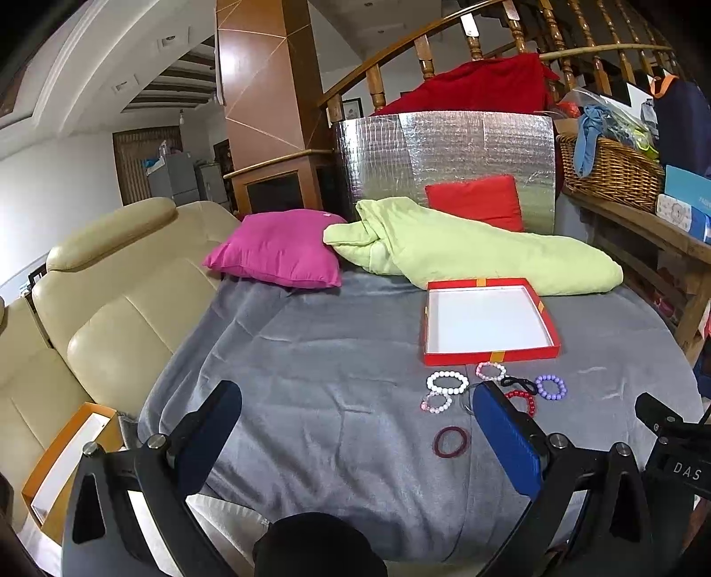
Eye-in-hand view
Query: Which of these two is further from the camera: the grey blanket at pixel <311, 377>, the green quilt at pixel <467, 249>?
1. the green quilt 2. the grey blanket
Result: 1
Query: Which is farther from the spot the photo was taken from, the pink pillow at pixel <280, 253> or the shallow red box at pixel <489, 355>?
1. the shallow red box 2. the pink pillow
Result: 2
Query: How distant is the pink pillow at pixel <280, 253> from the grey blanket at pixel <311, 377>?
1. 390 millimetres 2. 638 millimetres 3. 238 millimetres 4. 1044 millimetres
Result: 1
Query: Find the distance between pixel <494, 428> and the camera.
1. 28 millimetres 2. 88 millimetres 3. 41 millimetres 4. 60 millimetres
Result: 2
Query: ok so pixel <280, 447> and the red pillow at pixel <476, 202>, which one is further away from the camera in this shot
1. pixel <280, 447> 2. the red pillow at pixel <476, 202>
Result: 2
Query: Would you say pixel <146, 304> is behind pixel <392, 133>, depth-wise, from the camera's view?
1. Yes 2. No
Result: 2
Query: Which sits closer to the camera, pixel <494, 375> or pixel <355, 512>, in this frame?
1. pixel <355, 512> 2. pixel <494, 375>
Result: 1
